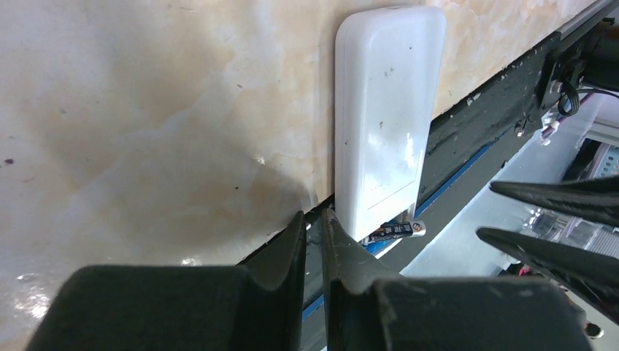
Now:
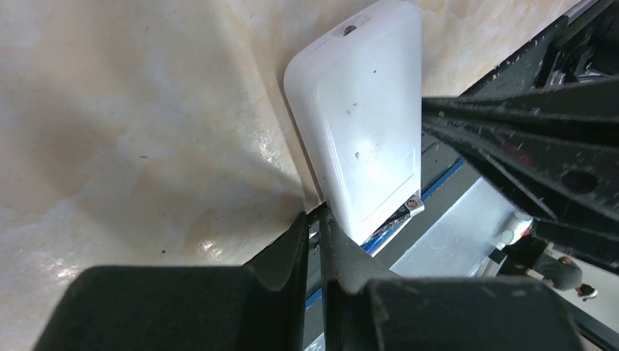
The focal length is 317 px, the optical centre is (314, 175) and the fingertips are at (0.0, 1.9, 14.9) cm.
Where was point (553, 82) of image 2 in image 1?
[552, 90]
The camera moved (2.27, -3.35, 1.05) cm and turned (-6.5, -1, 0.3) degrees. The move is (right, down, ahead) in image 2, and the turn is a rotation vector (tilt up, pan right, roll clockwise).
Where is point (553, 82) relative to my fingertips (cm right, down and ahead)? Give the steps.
Same point in image 1: (552, 90)
Lens distortion: small
Without the rotation = (552, 90) rotated by (6.5, 1, -0.3) degrees = (570, 47)
Disparity in y = 47 − 82 = -35 px
Pixels from centre = 47 − 175 = -128 px
Depth = (focal length × move down − pixels from centre × move ahead) / disparity = (317 × (-3.35) − (-128) × 1.05) / (-35) = (-1061.95 − (-134.4)) / (-35) = -927.55 / (-35) = 26.5 cm
Right of the camera ≈ 20.3 cm
Down from the camera ≈ -7.9 cm
Offset = (right, down, depth) − fingertips = (20.3, -7.9, 26.5) − (0.0, 1.9, 14.9) = (20.3, -9.8, 11.6) cm
Between the fingers? no
